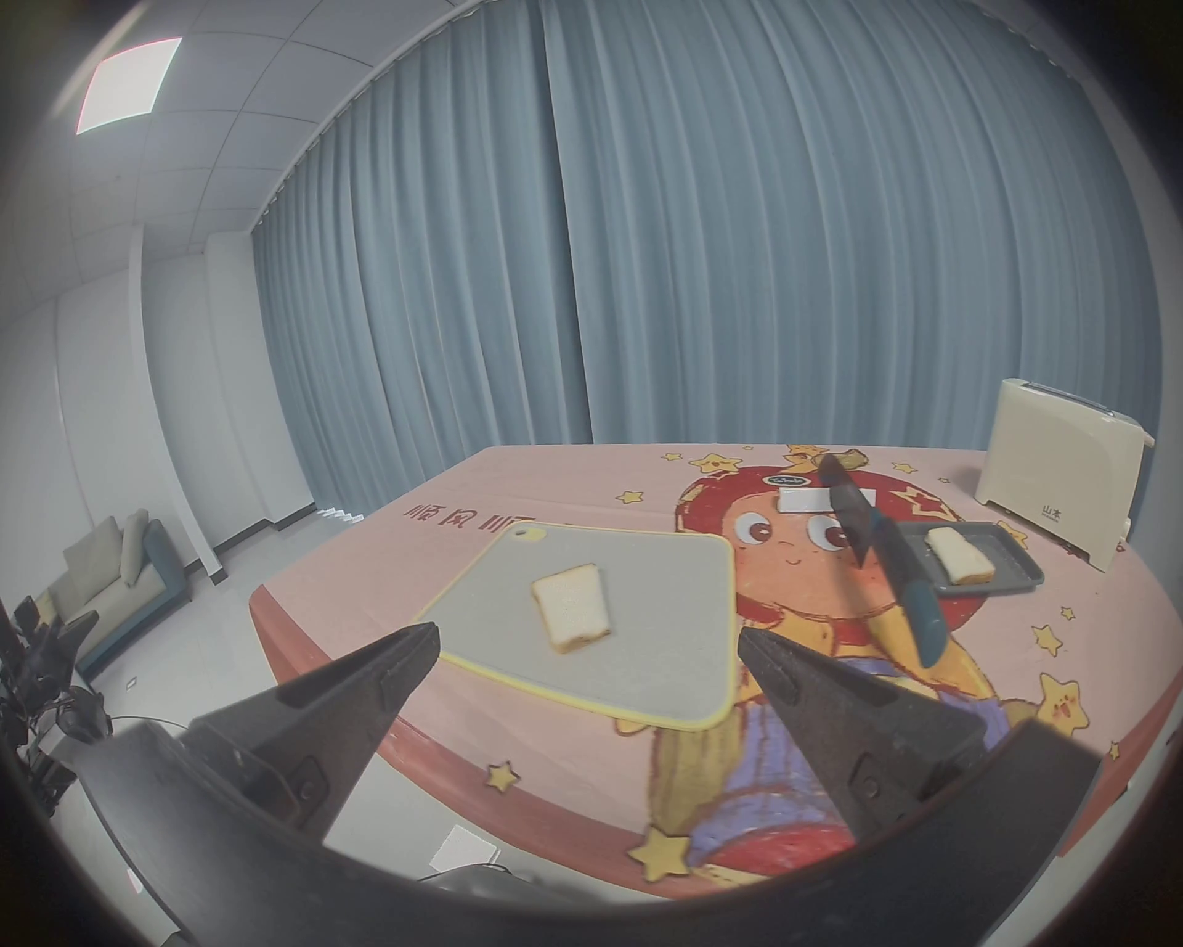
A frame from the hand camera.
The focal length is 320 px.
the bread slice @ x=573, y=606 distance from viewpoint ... 242 millimeters.
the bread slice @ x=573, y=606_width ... 51 millimeters.
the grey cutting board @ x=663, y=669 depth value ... 186 millimeters.
